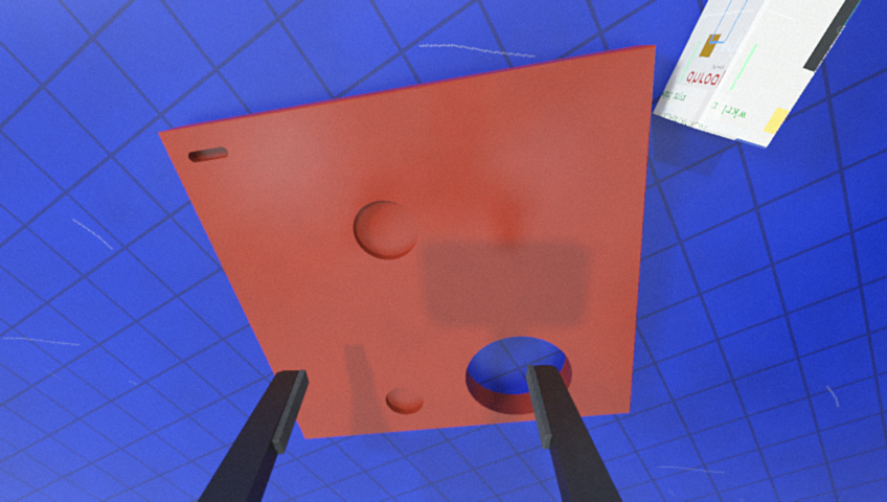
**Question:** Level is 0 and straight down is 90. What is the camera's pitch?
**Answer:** About 63°.

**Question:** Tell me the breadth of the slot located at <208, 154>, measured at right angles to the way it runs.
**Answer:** About 4 mm.

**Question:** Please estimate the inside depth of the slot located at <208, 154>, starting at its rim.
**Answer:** About 5 mm.

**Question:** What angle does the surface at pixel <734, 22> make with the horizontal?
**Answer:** About 90°.

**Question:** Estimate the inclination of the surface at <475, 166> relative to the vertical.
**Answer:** About 90°.

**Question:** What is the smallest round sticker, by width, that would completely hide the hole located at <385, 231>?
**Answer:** About 26 mm.

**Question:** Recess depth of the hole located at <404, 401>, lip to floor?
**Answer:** About 3 mm.

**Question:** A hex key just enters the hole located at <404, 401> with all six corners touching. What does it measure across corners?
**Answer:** About 20 mm.

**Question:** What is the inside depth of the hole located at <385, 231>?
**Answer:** About 4 mm.

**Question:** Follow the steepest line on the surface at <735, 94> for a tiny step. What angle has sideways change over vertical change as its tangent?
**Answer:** About 90°.

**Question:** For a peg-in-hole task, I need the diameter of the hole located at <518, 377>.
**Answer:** About 52 mm.

